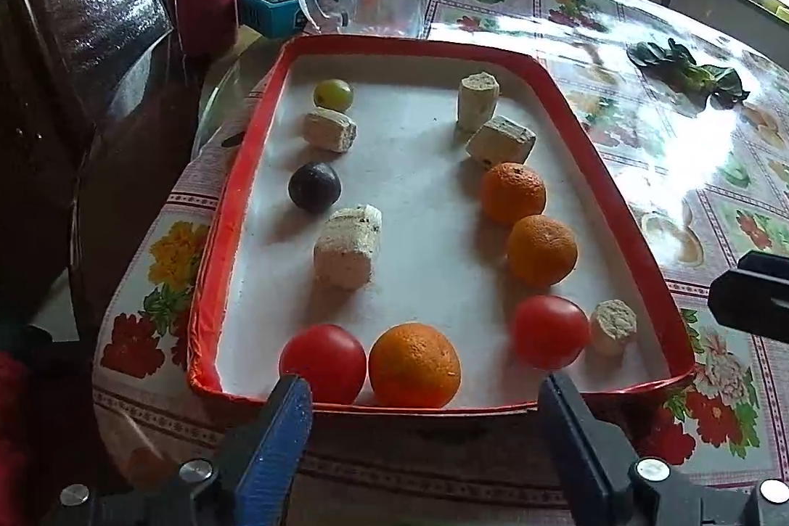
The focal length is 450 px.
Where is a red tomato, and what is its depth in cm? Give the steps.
Pixel: (323, 363)
Edge pixels: (293, 337), (361, 388)
Apparent size = sqrt((361 - 293)^2 + (388 - 337)^2) = 85 px
True size ≈ 3.0 cm
Depth = focal length * true size / apparent size = 450 * 3.0 / 85 = 15.9 cm
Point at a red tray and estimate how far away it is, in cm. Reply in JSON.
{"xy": [579, 154], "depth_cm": 27.4}
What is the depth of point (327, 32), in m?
0.338
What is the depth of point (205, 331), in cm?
15.6
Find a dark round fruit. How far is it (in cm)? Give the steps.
Pixel: (316, 186)
Edge pixels: (296, 206), (333, 169)
Apparent size = sqrt((333 - 296)^2 + (206 - 169)^2) = 52 px
True size ≈ 2.7 cm
Depth = focal length * true size / apparent size = 450 * 2.7 / 52 = 23.4 cm
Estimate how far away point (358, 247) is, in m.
0.182
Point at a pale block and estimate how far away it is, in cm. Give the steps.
Pixel: (348, 256)
Edge pixels: (338, 287), (354, 207)
Apparent size = sqrt((354 - 338)^2 + (287 - 207)^2) = 82 px
True size ≈ 3.6 cm
Depth = focal length * true size / apparent size = 450 * 3.6 / 82 = 19.8 cm
